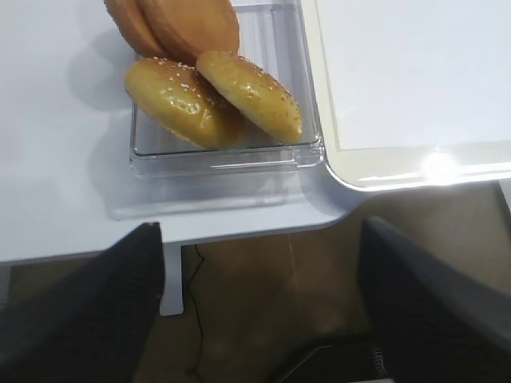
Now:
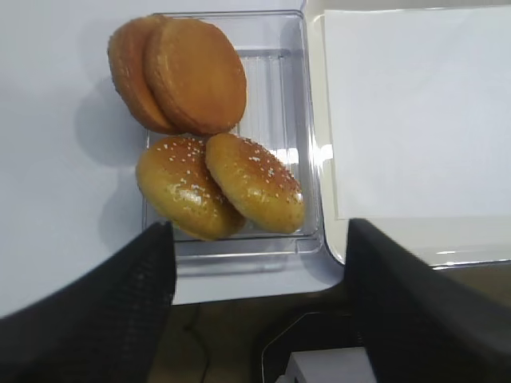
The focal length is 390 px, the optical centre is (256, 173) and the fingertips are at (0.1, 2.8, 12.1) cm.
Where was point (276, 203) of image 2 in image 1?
[270, 96]
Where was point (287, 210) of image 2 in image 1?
[282, 106]
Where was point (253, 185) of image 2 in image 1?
[245, 76]
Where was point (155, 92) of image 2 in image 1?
[145, 11]
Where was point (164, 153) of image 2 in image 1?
[153, 60]
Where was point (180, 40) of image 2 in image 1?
out of view
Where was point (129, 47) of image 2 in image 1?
out of view
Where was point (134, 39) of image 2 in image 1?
out of view
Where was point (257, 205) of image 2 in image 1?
[249, 94]
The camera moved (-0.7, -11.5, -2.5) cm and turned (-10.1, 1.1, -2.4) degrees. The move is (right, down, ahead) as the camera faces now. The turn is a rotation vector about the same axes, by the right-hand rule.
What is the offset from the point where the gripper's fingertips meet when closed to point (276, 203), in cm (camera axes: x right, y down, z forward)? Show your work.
In image 1: (270, 96)
Lens distortion: small
Without the rotation = (270, 96) rotated by (10.1, -1.1, 2.4) degrees = (268, 22)
Shift in y = 22 − 203 = -181 px
Pixels from centre = 22 − 173 = -151 px
Depth = (focal length × move down − pixels from centre × move ahead) ÷ shift = (390 × (-11.5) − (-151) × (-2.5)) ÷ (-181) = (-4485 − 377.5) ÷ (-181) = -4862.5 ÷ (-181) = 26.9 cm
Right of the camera = (x − centre x) × depth ÷ focal length = (276 − 256) × 26.9 ÷ 390 = 1.4 cm
Down from the camera = (y − centre y) × depth ÷ focal length = (203 − 173) × 26.9 ÷ 390 = 2.1 cm
From the fingertips = (right, down, depth) − fingertips = (1.4, 2.1, 26.9) − (0.1, 2.8, 12.1) = (1.3, -0.7, 14.8) cm
Between the fingers? no
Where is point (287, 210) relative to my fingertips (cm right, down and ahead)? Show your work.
In image 1: (282, 106)
Lens distortion: small
Without the rotation = (282, 106) rotated by (10.1, -1.1, 2.4) degrees = (280, 33)
Shift in y = 33 − 210 = -177 px
Pixels from centre = 33 − 173 = -140 px
Depth = (focal length × move down − pixels from centre × move ahead) ÷ shift = (390 × (-11.5) − (-140) × (-2.5)) ÷ (-177) = (-4485 − 350) ÷ (-177) = -4835 ÷ (-177) = 27.3 cm
Right of the camera = (x − centre x) × depth ÷ focal length = (287 − 256) × 27.3 ÷ 390 = 2.2 cm
Down from the camera = (y − centre y) × depth ÷ focal length = (210 − 173) × 27.3 ÷ 390 = 2.6 cm
From the fingertips = (right, down, depth) − fingertips = (2.2, 2.6, 27.3) − (0.1, 2.8, 12.1) = (2.1, -0.2, 15.2) cm
Between the fingers? no
